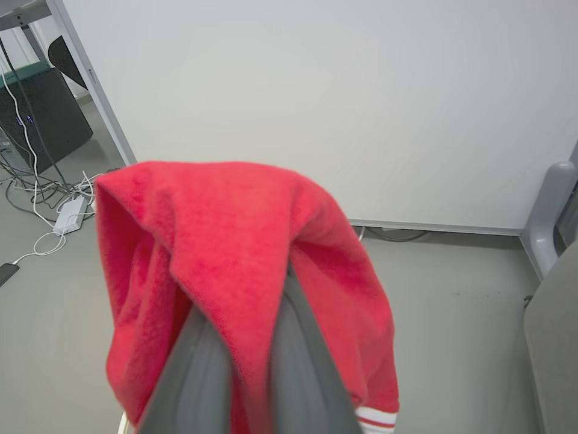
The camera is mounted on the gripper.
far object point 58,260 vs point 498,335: point 58,260
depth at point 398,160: 61.6 cm
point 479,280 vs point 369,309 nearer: point 369,309
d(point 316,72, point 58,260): 98.4 cm
